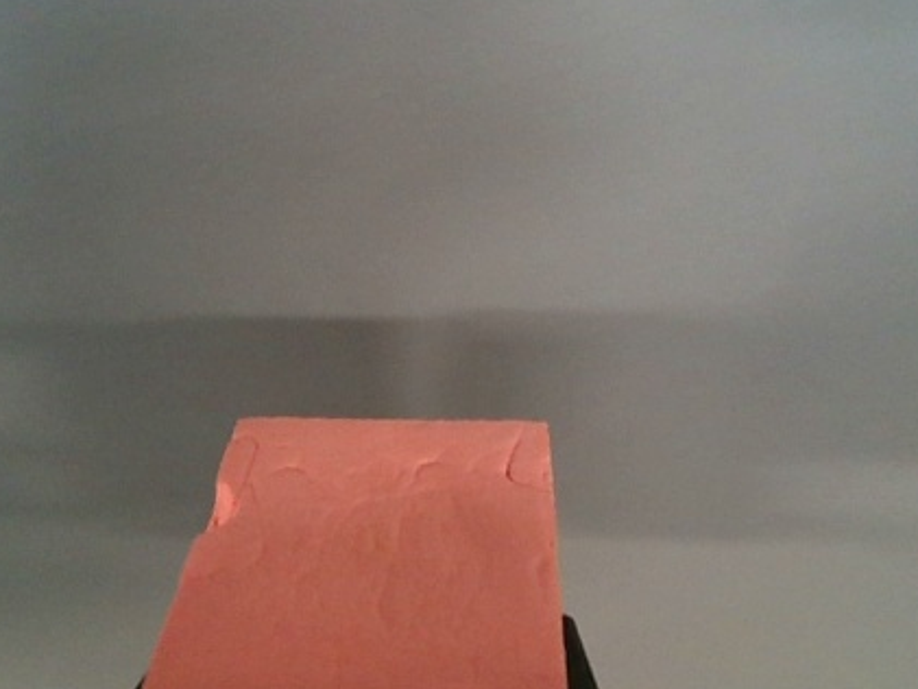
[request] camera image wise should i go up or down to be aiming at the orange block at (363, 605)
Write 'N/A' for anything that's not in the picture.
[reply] up
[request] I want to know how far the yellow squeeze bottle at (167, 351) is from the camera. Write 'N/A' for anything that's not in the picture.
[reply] N/A
